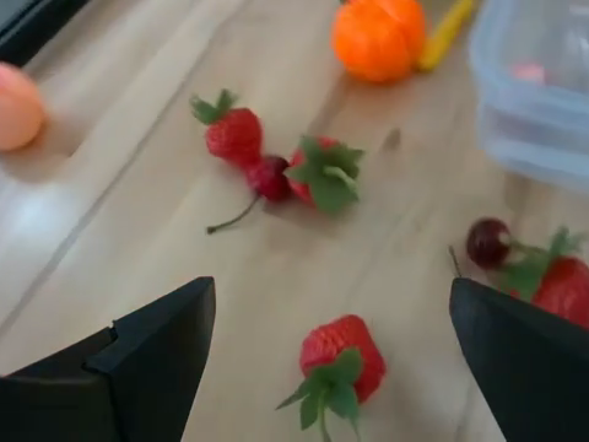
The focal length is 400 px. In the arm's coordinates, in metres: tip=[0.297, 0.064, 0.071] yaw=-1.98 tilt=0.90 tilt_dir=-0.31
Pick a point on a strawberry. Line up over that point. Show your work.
Strawberry: pixel (344, 356)
Going straight down, the gripper lands at: (339, 338)
Offset right in the picture ≈ 0.001 m
Offset up in the picture ≈ -0.008 m
Picture right, in the arm's axes = (cos(yaw), sin(yaw)) = (cos(-1.98), sin(-1.98)) = (-0.398, -0.917)
Picture up, in the arm's axes = (-sin(yaw), cos(yaw)) = (0.917, -0.398)
Move = offset right · picture right + offset up · picture up = 0.001 · (-0.398, -0.917) + (-0.008) · (0.917, -0.398) = (-0.008, 0.002) m
Goal = tip + move = (0.297, 0.064) + (-0.008, 0.002) = (0.289, 0.066) m
Length of the move = √((-0.008)² + 0.002²) = 0.008 m
Lined up already (within 0.02 m)? 0.008 < 0.02, so yes
